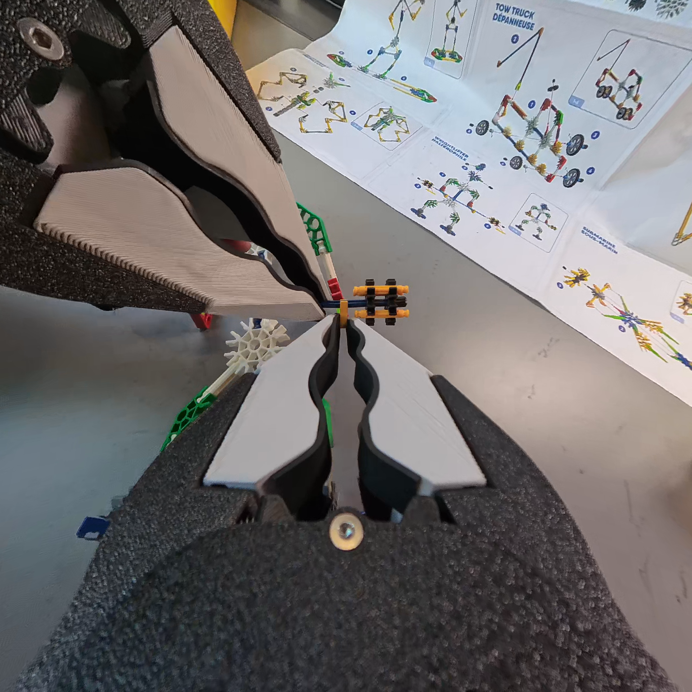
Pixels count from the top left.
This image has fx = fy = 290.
Depth comparison of the small yellow clip near (342, 310) and the white snowflake connector near (256, 344): the farther is the white snowflake connector.
Depth comparison of the surface at (383, 135) and the surface at (17, 363): the farther is the surface at (383, 135).
Depth comparison of the surface at (62, 193) and the surface at (656, 553): the farther is the surface at (656, 553).
Depth comparison of the surface at (229, 425) and the surface at (102, 349): the farther is the surface at (102, 349).
